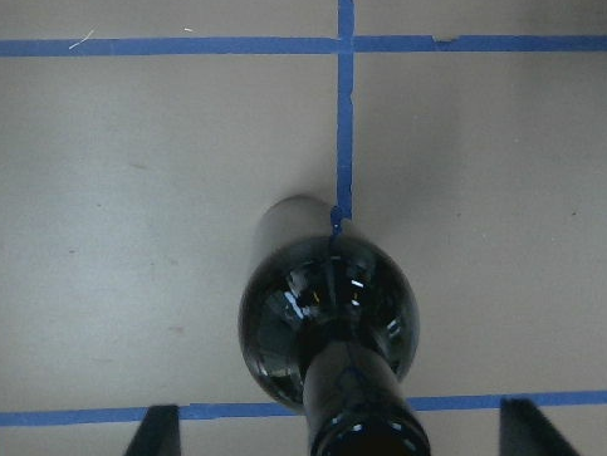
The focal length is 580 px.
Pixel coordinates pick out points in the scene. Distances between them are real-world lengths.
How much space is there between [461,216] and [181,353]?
0.672 ft

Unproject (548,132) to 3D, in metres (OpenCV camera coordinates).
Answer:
(0.158, -0.062, 0.373)

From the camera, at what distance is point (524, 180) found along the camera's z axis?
378 mm

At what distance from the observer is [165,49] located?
349mm

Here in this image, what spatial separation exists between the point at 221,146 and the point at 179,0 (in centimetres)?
9.1

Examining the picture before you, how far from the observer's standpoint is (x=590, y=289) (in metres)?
0.395

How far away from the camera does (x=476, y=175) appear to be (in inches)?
14.78

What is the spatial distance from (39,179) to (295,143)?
162 millimetres

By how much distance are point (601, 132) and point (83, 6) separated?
0.334m

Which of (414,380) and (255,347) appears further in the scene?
(414,380)

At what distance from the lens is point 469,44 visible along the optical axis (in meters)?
0.359

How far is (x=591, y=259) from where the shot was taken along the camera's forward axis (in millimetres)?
391

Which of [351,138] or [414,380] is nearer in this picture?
[351,138]

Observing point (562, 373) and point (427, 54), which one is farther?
point (562, 373)

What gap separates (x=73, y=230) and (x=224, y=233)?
95mm

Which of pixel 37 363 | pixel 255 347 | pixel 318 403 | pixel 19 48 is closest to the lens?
pixel 318 403

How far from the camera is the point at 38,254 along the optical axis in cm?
36.9

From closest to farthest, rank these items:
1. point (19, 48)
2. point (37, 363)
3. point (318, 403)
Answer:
1. point (318, 403)
2. point (19, 48)
3. point (37, 363)

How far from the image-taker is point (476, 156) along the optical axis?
0.373 metres

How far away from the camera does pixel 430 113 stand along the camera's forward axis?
366 millimetres

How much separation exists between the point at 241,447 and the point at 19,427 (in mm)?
149

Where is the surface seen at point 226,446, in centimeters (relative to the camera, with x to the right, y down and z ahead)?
(-5.2, 14.9, 40.2)

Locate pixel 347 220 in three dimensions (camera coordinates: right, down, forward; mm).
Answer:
(28, -5, 365)
